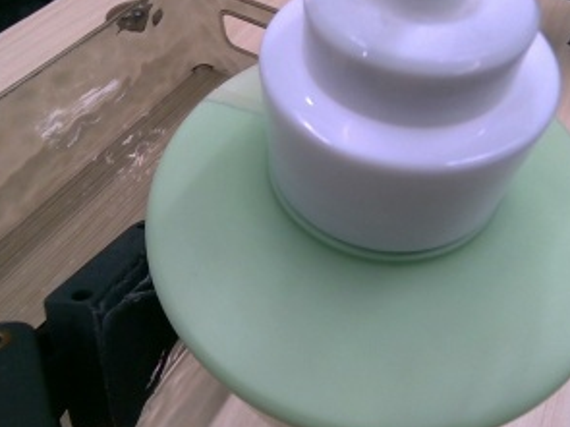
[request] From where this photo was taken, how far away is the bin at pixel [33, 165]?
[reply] roughly 11.3 inches
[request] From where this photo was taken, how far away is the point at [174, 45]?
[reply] roughly 13.3 inches
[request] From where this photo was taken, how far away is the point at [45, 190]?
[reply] roughly 11.9 inches
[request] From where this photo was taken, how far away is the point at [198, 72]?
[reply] roughly 14.4 inches
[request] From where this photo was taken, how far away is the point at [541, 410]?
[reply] roughly 8.2 inches
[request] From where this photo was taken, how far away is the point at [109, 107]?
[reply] roughly 12.4 inches
